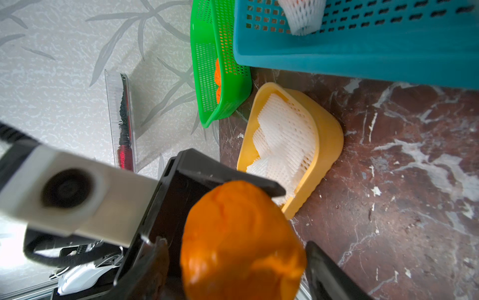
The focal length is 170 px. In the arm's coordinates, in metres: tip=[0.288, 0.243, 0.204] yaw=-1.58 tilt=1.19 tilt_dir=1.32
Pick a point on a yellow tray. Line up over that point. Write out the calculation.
Yellow tray: at (328, 131)
Going straight down, the gripper lands at: (417, 187)
Gap right in the image ≈ -0.071 m
Gap up in the image ≈ 0.045 m
Image right, in the arm's axes = (cos(yaw), sin(yaw)) = (cos(-1.58), sin(-1.58)) = (-0.009, -1.000)
Image up, in the arm's axes = (-sin(yaw), cos(yaw)) = (1.000, -0.009)
Move = gap right × image right + gap up × image up = -0.071 × (-0.009, -1.000) + 0.045 × (1.000, -0.009) = (0.046, 0.071) m
Target = tip + move = (0.288, 0.243) + (0.046, 0.071) = (0.334, 0.314) m
Distance to move = √(0.046² + 0.071²) = 0.085 m
Already lined up (within 0.02 m)? 0.085 ≥ 0.02, so no
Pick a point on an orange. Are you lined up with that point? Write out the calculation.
Orange: at (243, 256)
Going straight down, the gripper lands at: (417, 187)
Gap right in the image ≈ 0.021 m, after correcting for the viewing angle (in raw pixels, the point is left of the landing spot)
Gap up in the image ≈ 0.014 m, after correcting for the viewing angle (in raw pixels, the point is below the landing spot)
Image right, in the arm's axes = (cos(yaw), sin(yaw)) = (cos(-1.58), sin(-1.58)) = (-0.009, -1.000)
Image up, in the arm's axes = (-sin(yaw), cos(yaw)) = (1.000, -0.009)
Move = gap right × image right + gap up × image up = 0.021 × (-0.009, -1.000) + 0.014 × (1.000, -0.009) = (0.014, -0.021) m
Target = tip + move = (0.288, 0.243) + (0.014, -0.021) = (0.302, 0.222) m
Distance to move = √(0.014² + (-0.021)²) = 0.025 m
Lined up (within 0.02 m)? 0.025 ≥ 0.02, so no
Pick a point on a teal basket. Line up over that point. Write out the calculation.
Teal basket: at (411, 41)
Going straight down, the gripper lands at: (417, 187)
Gap right in the image ≈ -0.027 m
Gap up in the image ≈ 0.130 m
Image right, in the arm's axes = (cos(yaw), sin(yaw)) = (cos(-1.58), sin(-1.58)) = (-0.009, -1.000)
Image up, in the arm's axes = (-sin(yaw), cos(yaw)) = (1.000, -0.009)
Move = gap right × image right + gap up × image up = -0.027 × (-0.009, -1.000) + 0.130 × (1.000, -0.009) = (0.130, 0.026) m
Target = tip + move = (0.288, 0.243) + (0.130, 0.026) = (0.418, 0.269) m
Distance to move = √(0.130² + 0.026²) = 0.133 m
Already lined up (within 0.02 m)? 0.133 ≥ 0.02, so no
